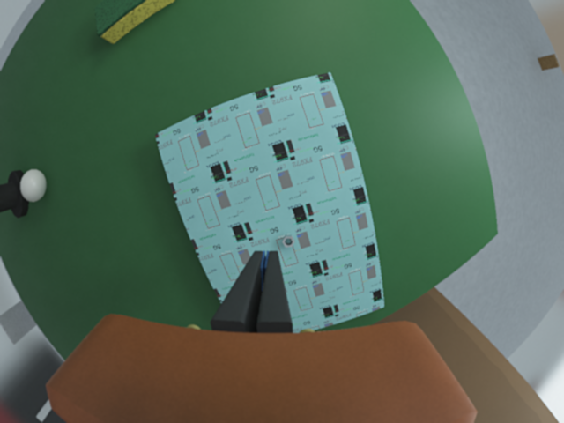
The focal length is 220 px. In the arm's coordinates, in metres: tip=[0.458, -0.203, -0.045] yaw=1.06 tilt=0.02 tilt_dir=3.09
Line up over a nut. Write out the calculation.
Nut: pixel (288, 244)
Spot straight below the gripper: (270, 237)
Offset right in the picture ≈ 0.017 m
Offset up in the picture ≈ -0.005 m
Picture right, in the arm's axes = (cos(yaw), sin(yaw)) = (cos(1.06), sin(1.06)) = (0.489, 0.872)
Picture up, in the arm's axes = (-sin(yaw), cos(yaw)) = (-0.872, 0.489)
Move = offset right × picture right + offset up × picture up = 0.017 × (0.489, 0.872) + (-0.005) × (-0.872, 0.489) = (0.013, 0.012) m
Goal = tip + move = (0.458, -0.203) + (0.013, 0.012) = (0.471, -0.191) m
Distance to move = √(0.013² + 0.012²) = 0.018 m
Lined up before the move (within 0.02 m)? 0.018 < 0.02, so yes
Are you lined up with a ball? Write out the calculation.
Ball: pixel (37, 185)
Spot straight below the gripper: (270, 237)
Offset right in the picture ≈ -0.340 m
Offset up in the picture ≈ 0.069 m
Picture right, in the arm's axes = (cos(yaw), sin(yaw)) = (cos(1.06), sin(1.06)) = (0.489, 0.872)
Picture up, in the arm's axes = (-sin(yaw), cos(yaw)) = (-0.872, 0.489)
Move = offset right × picture right + offset up × picture up = -0.340 × (0.489, 0.872) + 0.069 × (-0.872, 0.489) = (-0.226, -0.263) m
Goal = tip + move = (0.458, -0.203) + (-0.226, -0.263) = (0.232, -0.466) m
Distance to move = √((-0.226)² + (-0.263)²) = 0.347 m
Lined up (within 0.02 m)? 0.347 ≥ 0.02, so no
